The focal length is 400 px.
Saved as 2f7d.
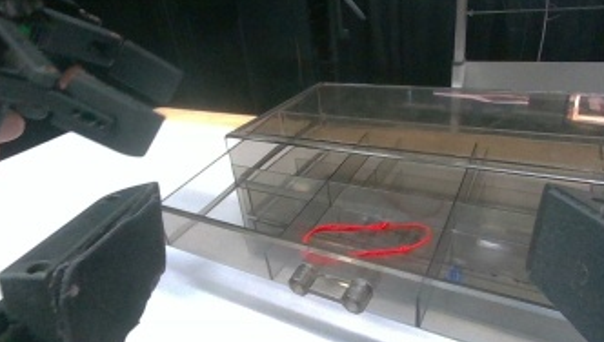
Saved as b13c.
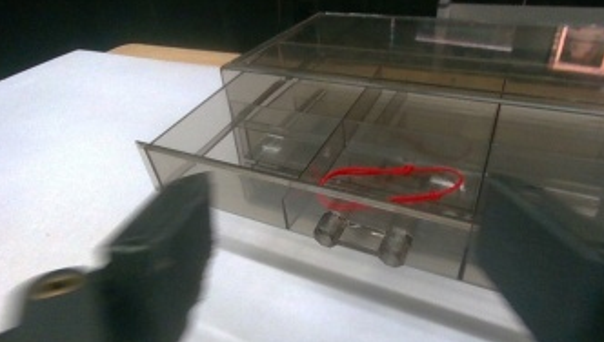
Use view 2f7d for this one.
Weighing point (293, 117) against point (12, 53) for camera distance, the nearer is point (12, 53).
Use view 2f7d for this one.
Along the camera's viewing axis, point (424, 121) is 31 cm out.
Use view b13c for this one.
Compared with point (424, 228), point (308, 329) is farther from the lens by 7 cm.
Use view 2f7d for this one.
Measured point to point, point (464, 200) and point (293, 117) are 16 cm apart.
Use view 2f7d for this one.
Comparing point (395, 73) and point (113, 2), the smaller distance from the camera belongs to point (113, 2).
